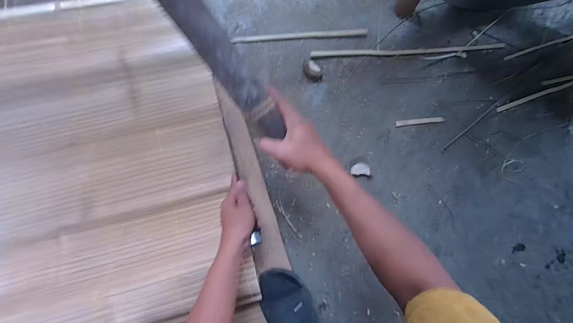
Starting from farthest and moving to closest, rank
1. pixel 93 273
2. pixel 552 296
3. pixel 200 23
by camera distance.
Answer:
pixel 552 296, pixel 93 273, pixel 200 23

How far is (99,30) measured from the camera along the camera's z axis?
676 millimetres

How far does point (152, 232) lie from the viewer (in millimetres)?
614

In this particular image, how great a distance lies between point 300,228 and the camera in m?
0.674

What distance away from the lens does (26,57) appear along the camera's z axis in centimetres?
64.0

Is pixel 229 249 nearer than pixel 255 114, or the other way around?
pixel 255 114

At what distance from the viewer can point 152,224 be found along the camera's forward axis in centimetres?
61.8

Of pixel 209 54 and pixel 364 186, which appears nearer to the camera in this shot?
pixel 209 54

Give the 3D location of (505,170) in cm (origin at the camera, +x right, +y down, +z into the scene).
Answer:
(64.5, 2.6, 73.3)

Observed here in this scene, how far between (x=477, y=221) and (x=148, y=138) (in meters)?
0.914

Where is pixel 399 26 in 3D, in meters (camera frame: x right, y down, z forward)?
(0.344, -0.409, 0.758)

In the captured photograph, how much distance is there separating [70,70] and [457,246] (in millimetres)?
1121

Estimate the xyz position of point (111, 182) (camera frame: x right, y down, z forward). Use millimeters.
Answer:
(-436, 52, 622)

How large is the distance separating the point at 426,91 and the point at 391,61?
5.35 inches

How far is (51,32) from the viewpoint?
0.668 meters

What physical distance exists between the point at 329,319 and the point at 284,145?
0.515 metres

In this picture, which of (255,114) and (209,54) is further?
(255,114)

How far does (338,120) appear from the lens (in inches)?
28.02

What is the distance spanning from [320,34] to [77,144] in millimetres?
716

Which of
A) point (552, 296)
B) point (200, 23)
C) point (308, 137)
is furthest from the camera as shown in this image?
point (552, 296)

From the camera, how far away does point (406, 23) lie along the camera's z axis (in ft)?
2.489

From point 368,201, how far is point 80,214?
0.662 metres

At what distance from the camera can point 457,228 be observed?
0.695 metres
